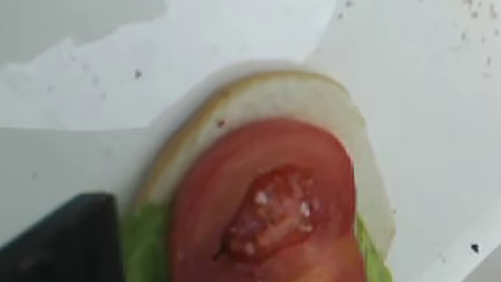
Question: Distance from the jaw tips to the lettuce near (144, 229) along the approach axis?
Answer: 7.6 centimeters

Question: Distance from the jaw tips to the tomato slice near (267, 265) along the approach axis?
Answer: 7.9 centimeters

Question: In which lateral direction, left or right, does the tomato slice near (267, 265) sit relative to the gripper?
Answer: left

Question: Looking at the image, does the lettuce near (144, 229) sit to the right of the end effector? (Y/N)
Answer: N

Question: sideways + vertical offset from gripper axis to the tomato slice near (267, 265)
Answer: left by 2.5 centimeters; down by 6.2 centimeters

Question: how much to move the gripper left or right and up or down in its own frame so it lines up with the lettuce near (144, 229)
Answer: left by 5.8 centimeters; down by 4.6 centimeters

